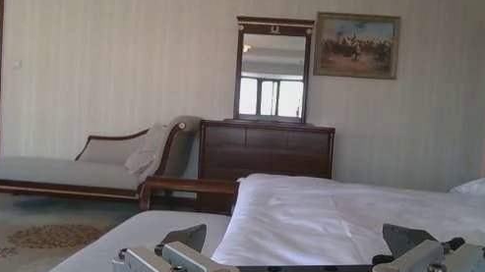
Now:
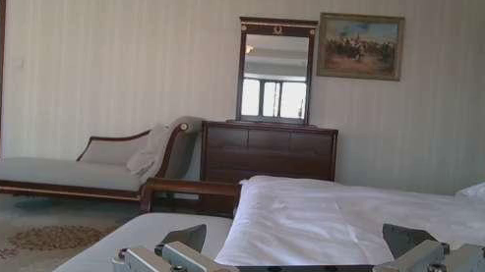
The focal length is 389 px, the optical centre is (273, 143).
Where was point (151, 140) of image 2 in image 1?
[150, 139]
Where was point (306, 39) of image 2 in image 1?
[303, 38]
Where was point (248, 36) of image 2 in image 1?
[245, 36]
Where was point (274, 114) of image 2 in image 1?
[272, 113]
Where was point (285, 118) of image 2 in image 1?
[283, 117]
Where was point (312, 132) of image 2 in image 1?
[309, 130]
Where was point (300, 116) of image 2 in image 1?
[297, 115]
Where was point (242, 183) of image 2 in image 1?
[240, 181]
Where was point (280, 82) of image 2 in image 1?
[278, 81]
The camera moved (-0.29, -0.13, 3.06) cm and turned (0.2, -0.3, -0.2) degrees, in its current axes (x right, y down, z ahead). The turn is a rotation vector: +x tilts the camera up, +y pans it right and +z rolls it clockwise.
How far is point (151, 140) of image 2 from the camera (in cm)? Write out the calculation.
Same point in image 1: (150, 139)
Lens distortion: small
Without the rotation = (150, 139) rotated by (-0.2, 0.3, 0.2) degrees = (152, 140)
Disparity in x = 152 − 151 = 1 px, too small to triangulate
Estimated depth ≈ 340.5 cm
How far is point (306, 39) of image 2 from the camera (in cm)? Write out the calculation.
Same point in image 1: (303, 38)
Lens distortion: small
Without the rotation = (303, 38) rotated by (-0.2, 0.3, 0.2) degrees = (305, 40)
Disparity in x = 305 − 306 = -1 px, too small to triangulate
Estimated depth ≈ 366.8 cm
